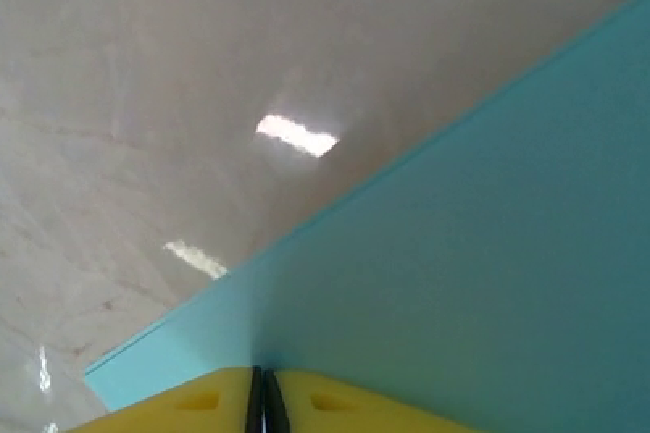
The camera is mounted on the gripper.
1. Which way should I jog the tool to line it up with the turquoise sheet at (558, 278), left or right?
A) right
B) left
A
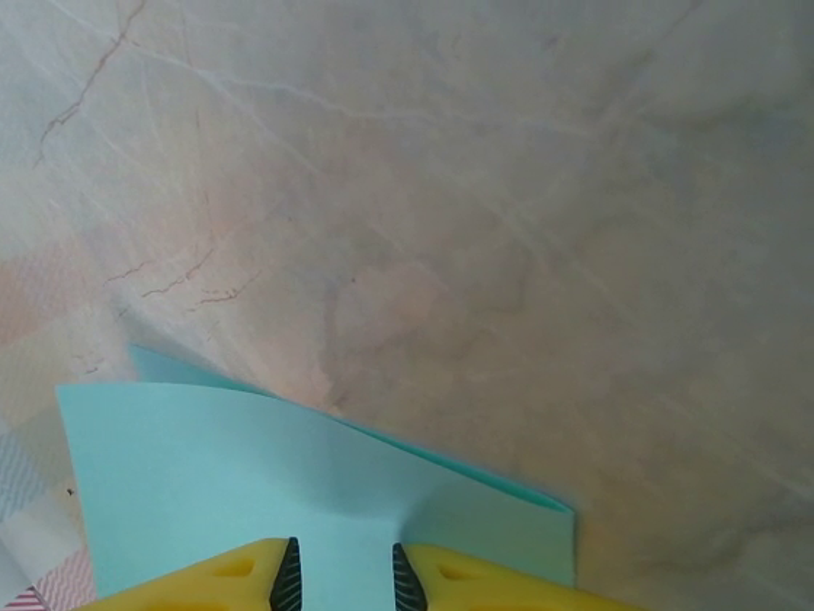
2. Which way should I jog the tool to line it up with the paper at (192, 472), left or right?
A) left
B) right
A
